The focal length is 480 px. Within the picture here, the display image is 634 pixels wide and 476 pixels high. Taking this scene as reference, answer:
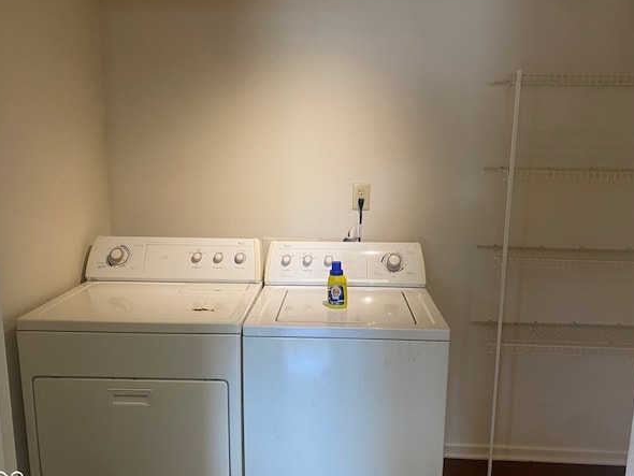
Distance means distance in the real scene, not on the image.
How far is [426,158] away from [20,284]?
1584 mm

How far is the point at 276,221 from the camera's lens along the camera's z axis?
2.15m

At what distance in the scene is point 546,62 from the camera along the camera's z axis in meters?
1.98

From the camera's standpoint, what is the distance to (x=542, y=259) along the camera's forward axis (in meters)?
2.02

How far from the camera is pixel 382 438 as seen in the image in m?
1.45

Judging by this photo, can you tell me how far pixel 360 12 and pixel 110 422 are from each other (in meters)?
1.77

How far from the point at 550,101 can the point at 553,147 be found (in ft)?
0.63

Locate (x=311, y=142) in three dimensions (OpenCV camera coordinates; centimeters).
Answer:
(-3, -41, 209)

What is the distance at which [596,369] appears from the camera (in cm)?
217

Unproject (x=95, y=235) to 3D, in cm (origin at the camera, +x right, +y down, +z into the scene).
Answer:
(-93, -1, 204)

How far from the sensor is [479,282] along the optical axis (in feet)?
7.05

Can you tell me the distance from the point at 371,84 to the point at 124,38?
1.06 meters

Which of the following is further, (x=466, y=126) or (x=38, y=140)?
(x=466, y=126)

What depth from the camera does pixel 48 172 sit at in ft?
5.60

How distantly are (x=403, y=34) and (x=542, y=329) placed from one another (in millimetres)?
1400

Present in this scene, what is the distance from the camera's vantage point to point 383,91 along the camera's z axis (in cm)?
204

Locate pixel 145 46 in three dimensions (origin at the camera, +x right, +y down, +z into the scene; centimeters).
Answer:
(-72, -80, 205)

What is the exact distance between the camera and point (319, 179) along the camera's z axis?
2117 mm

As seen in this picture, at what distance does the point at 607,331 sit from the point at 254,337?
1.61 metres

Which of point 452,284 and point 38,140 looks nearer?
point 38,140
